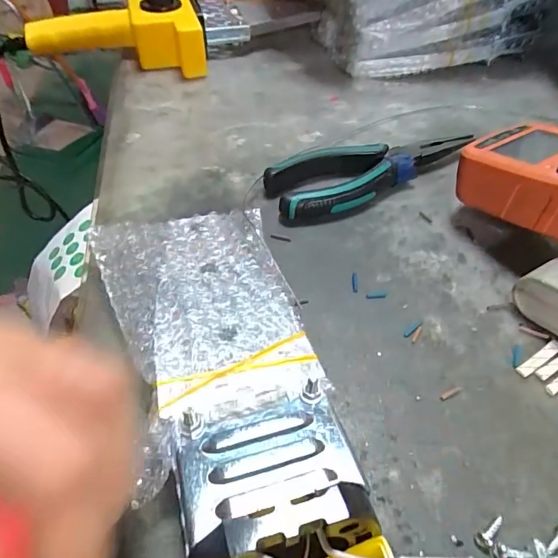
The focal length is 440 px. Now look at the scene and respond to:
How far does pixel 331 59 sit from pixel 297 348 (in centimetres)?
36.1

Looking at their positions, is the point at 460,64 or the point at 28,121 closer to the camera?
the point at 460,64

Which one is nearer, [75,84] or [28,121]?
[28,121]

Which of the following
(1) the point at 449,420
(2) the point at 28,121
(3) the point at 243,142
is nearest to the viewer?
(1) the point at 449,420

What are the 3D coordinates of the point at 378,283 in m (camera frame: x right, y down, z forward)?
(0.055, 0.003, 0.246)

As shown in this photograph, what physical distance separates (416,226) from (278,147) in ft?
0.414

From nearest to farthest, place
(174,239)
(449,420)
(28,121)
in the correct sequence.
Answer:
(449,420)
(174,239)
(28,121)

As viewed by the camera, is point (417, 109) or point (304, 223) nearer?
point (304, 223)

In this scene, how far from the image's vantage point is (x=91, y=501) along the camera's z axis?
9.3cm

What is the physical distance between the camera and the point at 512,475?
0.589ft

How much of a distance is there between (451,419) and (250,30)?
419 mm

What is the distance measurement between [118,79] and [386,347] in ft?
1.194

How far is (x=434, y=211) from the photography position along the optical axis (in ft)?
0.945

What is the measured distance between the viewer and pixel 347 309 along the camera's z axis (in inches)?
9.20

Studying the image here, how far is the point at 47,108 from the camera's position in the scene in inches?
77.77

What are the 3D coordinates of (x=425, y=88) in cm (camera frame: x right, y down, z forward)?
(13.7, -17.7, 41.2)

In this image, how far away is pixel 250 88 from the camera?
404 mm

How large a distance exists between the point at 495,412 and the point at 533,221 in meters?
0.106

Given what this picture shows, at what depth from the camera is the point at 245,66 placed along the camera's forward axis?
0.444 meters

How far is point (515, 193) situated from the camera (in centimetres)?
24.0

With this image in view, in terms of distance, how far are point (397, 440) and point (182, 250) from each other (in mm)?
139

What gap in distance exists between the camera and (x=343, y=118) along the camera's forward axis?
37.6cm

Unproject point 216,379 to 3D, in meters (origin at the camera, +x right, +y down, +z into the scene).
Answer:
(-0.024, 0.039, 0.174)
